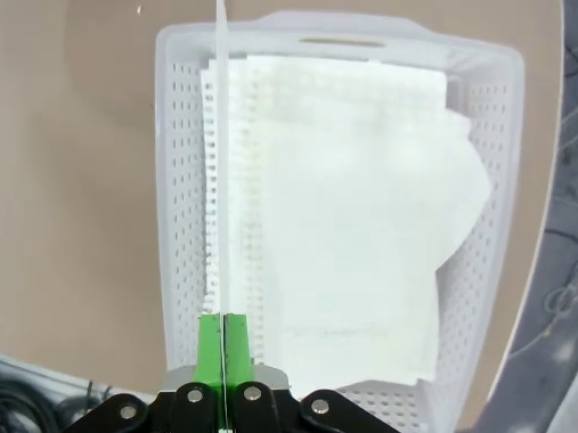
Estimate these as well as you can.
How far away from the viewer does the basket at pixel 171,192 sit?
24.8 cm.
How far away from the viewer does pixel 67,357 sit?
36.8 cm.
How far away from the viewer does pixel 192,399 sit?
9.9 cm.
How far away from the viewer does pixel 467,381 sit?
25.4 cm.
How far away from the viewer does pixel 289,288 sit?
31.1 cm.
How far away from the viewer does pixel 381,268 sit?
30.1 cm.
